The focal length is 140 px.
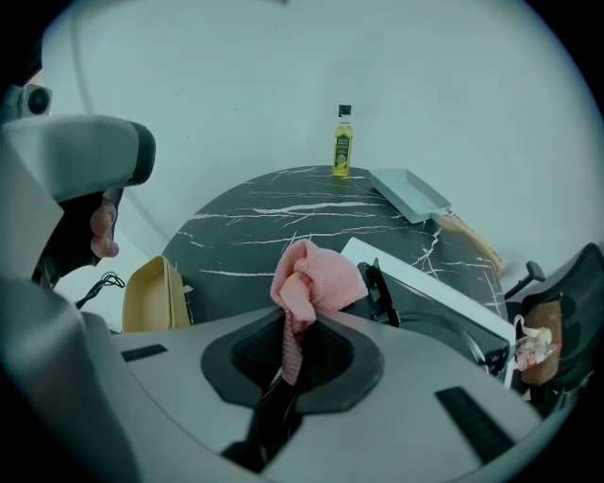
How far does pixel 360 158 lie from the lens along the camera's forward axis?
649 millimetres

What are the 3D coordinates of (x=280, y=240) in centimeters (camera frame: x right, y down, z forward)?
(-3.8, 0.4, 27.0)

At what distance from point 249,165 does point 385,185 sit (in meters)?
0.631

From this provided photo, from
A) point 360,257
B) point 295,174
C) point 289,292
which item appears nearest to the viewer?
point 289,292

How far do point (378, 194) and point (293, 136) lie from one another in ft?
2.244

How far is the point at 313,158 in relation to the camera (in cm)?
87.4

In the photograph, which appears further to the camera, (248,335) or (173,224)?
(173,224)

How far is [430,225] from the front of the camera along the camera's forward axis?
0.263 m

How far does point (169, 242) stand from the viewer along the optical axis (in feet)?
0.958

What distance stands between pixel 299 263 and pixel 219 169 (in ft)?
2.188

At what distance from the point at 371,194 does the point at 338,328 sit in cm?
36.7

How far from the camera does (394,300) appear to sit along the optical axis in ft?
0.347

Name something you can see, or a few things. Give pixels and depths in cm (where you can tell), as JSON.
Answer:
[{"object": "stove", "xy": [444, 311]}, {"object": "cloth", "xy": [316, 279], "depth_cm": 9.8}]

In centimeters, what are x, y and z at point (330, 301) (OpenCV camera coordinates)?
(2.2, 4.6, 9.8)

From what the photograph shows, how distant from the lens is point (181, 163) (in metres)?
0.427

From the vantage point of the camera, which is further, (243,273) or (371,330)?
(243,273)

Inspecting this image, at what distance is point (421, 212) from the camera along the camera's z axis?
0.799 ft

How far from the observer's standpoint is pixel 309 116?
648 mm
